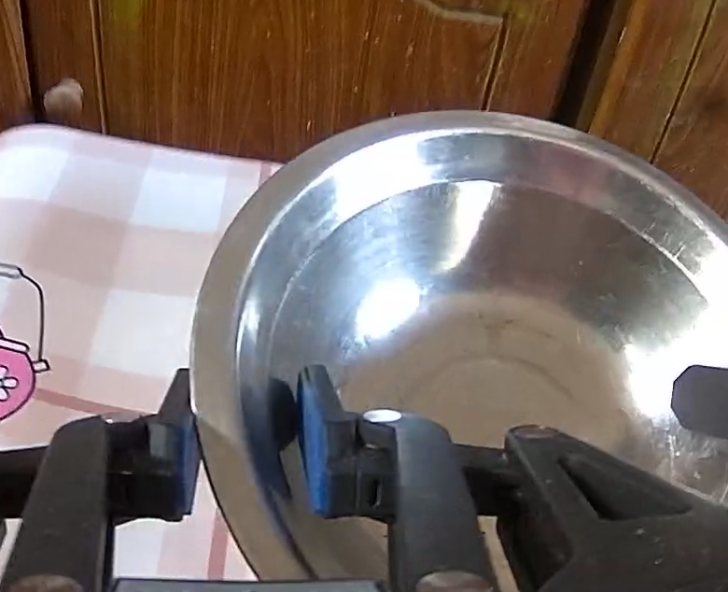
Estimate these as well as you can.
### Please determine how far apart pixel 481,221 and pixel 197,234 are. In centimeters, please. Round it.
About 11 cm apart.

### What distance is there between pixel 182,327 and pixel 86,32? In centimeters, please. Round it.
roughly 28 cm

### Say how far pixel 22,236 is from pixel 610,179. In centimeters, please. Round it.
Best guess: 21 cm.

